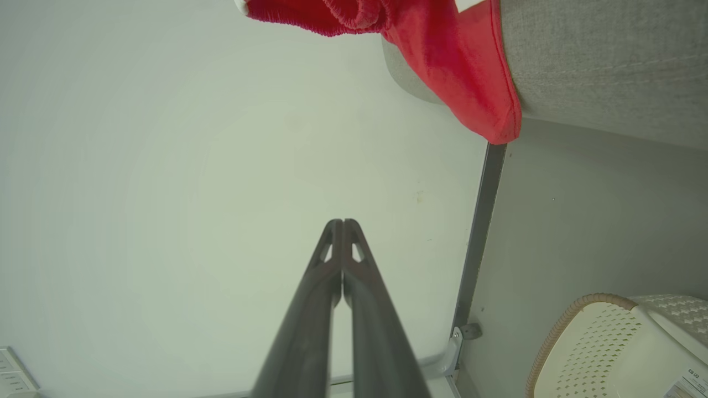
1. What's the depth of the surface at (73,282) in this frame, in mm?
It's roughly 591 mm from the lens.
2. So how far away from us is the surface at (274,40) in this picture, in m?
That's 0.469 m.
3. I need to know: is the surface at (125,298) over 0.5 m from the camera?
Yes.
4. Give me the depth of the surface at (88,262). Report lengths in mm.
It's about 581 mm away.
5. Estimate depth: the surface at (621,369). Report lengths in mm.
Around 423 mm.
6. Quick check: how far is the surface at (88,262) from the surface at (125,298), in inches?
Roughly 4.7 in.
